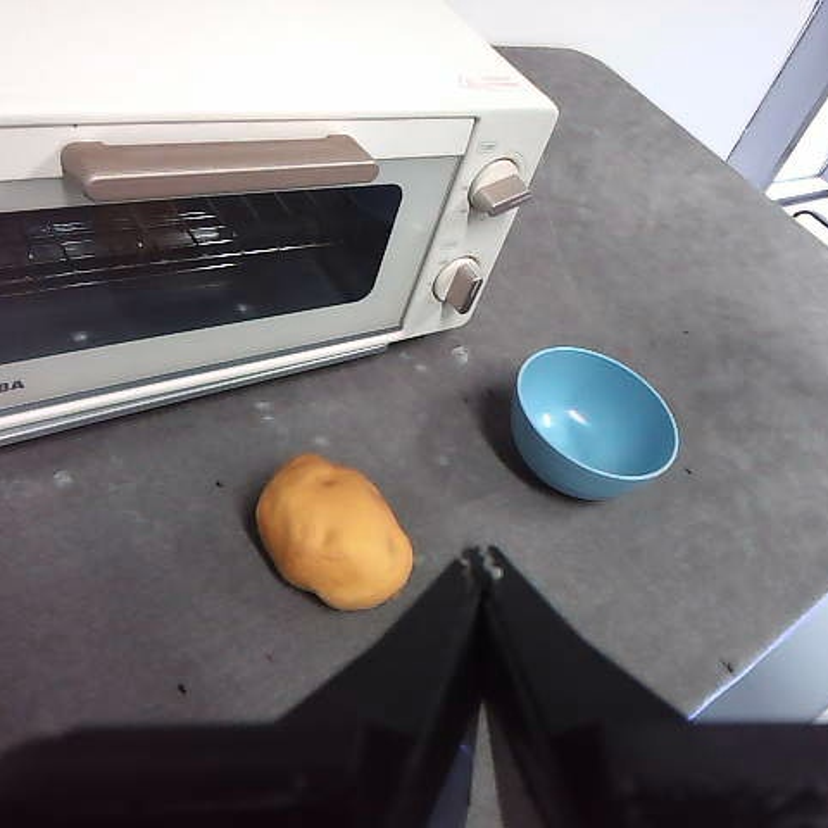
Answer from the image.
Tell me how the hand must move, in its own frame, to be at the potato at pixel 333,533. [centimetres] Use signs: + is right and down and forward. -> (-7.5, 12.4, 24.5)
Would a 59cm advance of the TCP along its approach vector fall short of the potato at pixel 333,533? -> Nope
